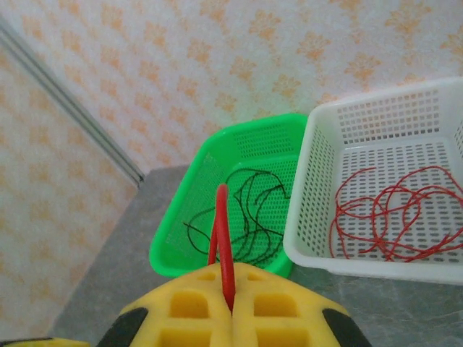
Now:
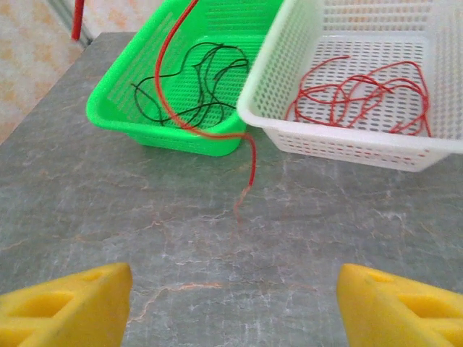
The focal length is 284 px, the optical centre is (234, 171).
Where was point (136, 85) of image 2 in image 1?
[188, 224]
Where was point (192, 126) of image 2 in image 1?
[243, 255]
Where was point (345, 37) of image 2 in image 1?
[366, 147]
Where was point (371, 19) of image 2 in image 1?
[386, 129]
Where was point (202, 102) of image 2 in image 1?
[248, 229]
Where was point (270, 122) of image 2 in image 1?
[318, 261]
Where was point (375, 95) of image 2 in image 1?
[412, 203]
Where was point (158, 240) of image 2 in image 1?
out of view
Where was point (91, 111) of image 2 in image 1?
[154, 259]
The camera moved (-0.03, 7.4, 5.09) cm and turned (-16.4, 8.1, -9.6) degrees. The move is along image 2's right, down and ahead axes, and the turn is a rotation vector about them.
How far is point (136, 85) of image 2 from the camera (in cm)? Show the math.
Same point in image 1: (188, 224)
Lens distortion: small
Corrected for the turn = (188, 224) rotated by (16.4, -8.1, 9.6) degrees = (144, 131)
Disparity in y = 131 - 85 = 46 px
Pixels from centre = 131 - 171 = -40 px
Depth = (focal length · move down - pixels from centre · move ahead) / disparity = (284 · 7.4 - (-40) · 5.09) / 46 = (2101.6 - (-203.6)) / 46 = 2305.2 / 46 = 50.1 cm
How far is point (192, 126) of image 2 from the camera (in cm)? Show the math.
Same point in image 1: (243, 255)
Lens distortion: small
Corrected for the turn = (243, 255) rotated by (16.4, -8.1, 9.6) degrees = (196, 169)
Disparity in y = 169 - 126 = 43 px
Pixels from centre = 169 - 171 = -2 px
Depth = (focal length · move down - pixels from centre · move ahead) / disparity = (284 · 7.4 - (-2) · 5.09) / 43 = (2101.6 - (-10.18)) / 43 = 2111.78 / 43 = 49.1 cm
